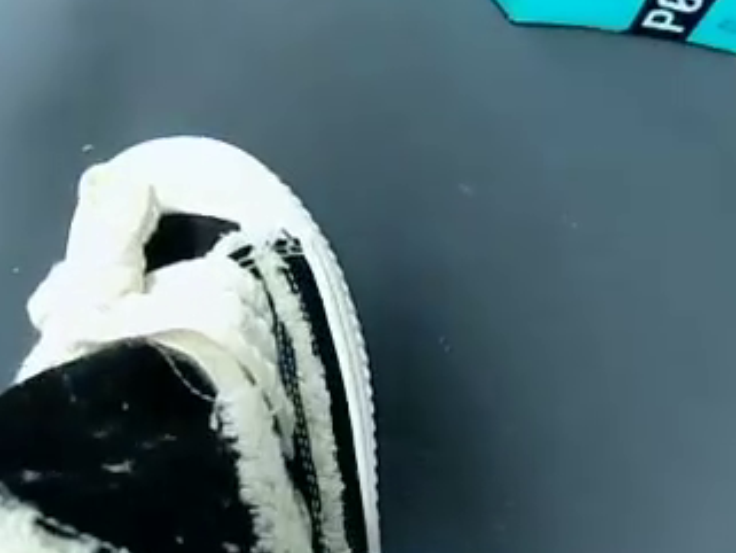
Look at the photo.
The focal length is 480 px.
From where the picture was taken, the spot at pixel x=115, y=28 is about 25.2 centimetres away.
From where the picture was taken, the spot at pixel x=666, y=209 is about 21.2 centimetres away.
From where the picture was taken, the spot at pixel x=184, y=122 is about 22.0 centimetres away.
From where the picture was taken, the spot at pixel x=51, y=161 is about 21.4 centimetres away.
From where the picture was taken, the spot at pixel x=514, y=17 is about 24.5 centimetres away.
From where the picture was taken, the spot at pixel x=388, y=37 is about 24.1 centimetres away.
The camera sees the spot at pixel x=514, y=338 at a depth of 18.4 centimetres.
